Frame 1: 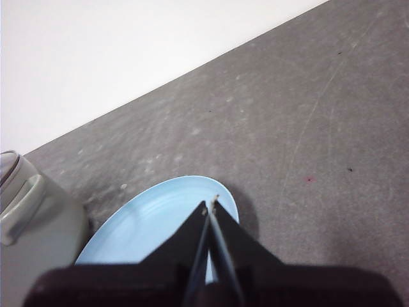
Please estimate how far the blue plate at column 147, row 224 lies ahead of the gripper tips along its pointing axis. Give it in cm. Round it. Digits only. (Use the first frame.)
18

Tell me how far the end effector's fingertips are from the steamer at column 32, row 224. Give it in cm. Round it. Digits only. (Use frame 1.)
23

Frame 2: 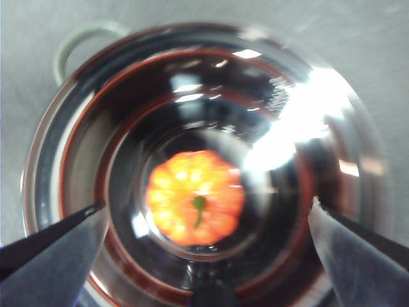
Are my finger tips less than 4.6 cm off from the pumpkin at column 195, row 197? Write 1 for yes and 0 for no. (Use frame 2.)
0

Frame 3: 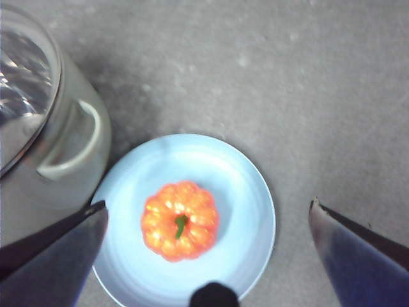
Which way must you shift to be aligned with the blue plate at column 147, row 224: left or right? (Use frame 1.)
left

